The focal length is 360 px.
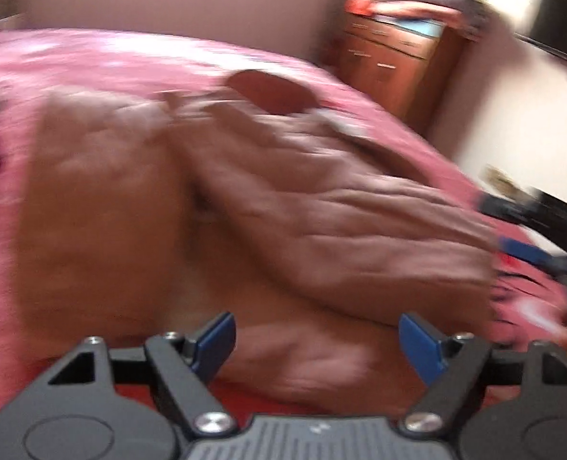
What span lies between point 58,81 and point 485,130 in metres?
1.685

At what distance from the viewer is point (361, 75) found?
1.875 m

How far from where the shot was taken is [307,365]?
218mm

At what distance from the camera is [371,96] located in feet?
5.910

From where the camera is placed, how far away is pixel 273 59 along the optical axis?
1210 mm

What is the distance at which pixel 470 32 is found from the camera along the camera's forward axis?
1387 millimetres

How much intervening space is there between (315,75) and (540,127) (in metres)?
0.998

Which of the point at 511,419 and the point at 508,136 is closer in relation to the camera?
the point at 511,419

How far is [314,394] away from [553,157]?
4.937 ft

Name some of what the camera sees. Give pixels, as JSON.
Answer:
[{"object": "puffy brown quilted jacket", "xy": [244, 191]}]

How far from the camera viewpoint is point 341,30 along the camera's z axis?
2067mm

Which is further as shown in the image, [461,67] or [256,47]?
[256,47]

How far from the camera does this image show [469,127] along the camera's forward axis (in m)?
1.549

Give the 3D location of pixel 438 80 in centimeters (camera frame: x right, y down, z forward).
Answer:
(77.1, -77.0, 158.5)

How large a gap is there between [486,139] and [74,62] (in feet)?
5.454

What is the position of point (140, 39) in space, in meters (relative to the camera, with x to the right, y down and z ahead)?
(-0.517, -0.663, 1.053)

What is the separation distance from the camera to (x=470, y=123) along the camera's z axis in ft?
5.059

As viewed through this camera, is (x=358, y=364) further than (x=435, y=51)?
No
